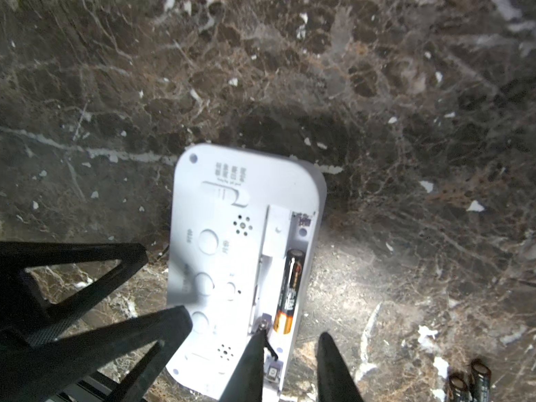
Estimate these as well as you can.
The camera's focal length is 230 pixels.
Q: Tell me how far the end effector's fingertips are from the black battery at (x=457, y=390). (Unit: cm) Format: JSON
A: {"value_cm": 12.7}
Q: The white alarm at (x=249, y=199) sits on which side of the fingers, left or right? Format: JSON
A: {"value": "left"}
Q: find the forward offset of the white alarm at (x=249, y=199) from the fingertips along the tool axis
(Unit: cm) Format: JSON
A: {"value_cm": 3.8}
